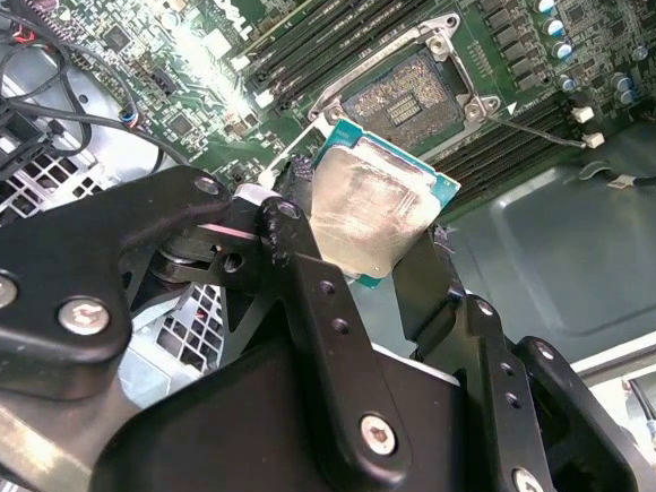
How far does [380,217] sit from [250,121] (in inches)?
6.57

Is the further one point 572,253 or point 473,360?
point 572,253

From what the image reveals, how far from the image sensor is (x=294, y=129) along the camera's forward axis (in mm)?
286

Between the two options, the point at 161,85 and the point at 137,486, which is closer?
the point at 137,486

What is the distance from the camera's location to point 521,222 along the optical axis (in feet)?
0.938

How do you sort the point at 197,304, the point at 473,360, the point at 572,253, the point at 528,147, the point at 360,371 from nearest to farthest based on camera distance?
1. the point at 360,371
2. the point at 473,360
3. the point at 572,253
4. the point at 528,147
5. the point at 197,304

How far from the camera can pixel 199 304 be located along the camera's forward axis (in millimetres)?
351

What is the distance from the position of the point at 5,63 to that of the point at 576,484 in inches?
13.15

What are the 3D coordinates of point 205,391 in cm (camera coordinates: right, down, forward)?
(-1.7, 2.1, 6.4)

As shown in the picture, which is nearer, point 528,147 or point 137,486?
point 137,486

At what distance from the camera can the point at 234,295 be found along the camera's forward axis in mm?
111

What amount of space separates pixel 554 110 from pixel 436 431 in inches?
10.04

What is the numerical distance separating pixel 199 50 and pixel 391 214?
0.181 m

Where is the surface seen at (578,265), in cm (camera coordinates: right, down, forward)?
(13.4, 1.0, 23.7)

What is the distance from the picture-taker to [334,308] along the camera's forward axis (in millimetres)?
83

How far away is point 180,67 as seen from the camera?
265 mm

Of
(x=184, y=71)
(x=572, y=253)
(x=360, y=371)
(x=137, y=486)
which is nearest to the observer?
(x=137, y=486)

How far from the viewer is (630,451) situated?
0.089m

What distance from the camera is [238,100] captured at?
0.276 metres

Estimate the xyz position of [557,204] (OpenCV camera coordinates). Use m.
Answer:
(0.144, -0.026, 0.280)

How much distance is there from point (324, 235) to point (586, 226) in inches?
7.06

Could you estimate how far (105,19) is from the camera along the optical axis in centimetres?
25.0
